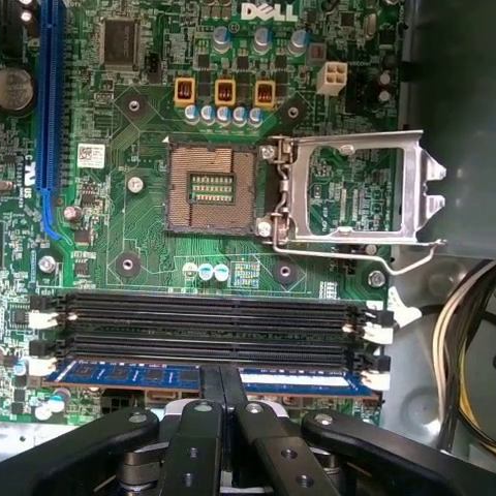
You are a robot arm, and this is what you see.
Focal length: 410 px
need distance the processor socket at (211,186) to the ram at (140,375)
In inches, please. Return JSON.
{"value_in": 3.6}
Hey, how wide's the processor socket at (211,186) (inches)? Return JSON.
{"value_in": 1.6}
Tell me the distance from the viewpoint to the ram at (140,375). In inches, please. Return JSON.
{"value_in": 7.1}
